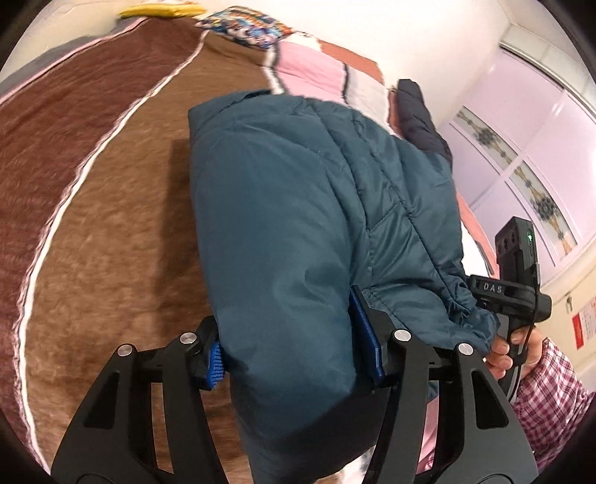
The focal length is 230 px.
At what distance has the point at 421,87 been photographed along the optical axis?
1.340 m

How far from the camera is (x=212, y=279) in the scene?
0.339 feet

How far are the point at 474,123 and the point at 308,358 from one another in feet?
7.757

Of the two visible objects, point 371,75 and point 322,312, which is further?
point 371,75

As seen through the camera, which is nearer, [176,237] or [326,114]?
[326,114]

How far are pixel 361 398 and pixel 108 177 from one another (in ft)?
0.950

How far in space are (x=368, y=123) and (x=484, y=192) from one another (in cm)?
190.7

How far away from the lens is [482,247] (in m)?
0.689

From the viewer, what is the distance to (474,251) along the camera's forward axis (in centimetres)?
60.4

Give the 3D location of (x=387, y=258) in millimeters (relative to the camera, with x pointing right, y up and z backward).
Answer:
(60, -11, -138)

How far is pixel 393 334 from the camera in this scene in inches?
2.88

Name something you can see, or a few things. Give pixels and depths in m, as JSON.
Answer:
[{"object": "teal puffer jacket", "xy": [298, 230], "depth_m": 0.109}, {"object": "dark garment", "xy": [421, 112], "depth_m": 1.017}, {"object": "brown blanket", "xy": [112, 223], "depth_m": 0.165}]

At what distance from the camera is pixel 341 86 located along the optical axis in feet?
3.045

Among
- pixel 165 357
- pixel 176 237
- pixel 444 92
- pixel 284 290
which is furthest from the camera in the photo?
pixel 444 92

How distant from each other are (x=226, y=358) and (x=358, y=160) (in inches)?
5.58

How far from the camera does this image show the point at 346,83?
0.937 meters

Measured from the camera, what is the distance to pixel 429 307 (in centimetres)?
14.3

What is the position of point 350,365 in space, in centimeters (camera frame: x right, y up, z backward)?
(2.3, -5.1, -8.2)
